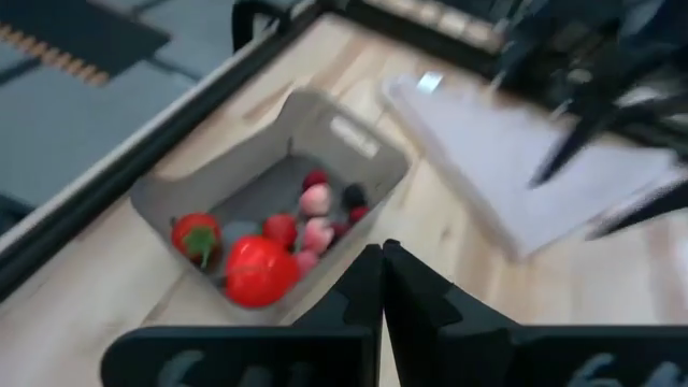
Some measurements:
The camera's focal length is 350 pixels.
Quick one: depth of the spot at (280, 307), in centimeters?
Around 27.1 cm.
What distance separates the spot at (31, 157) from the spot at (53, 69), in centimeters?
They're about 53.3 cm apart.
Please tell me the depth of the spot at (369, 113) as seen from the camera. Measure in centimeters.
The depth is 46.4 cm.
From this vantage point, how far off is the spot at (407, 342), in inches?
3.0 in or so.
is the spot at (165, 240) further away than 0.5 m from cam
no
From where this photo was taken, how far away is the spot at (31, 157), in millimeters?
Somewhere near 1275 mm.
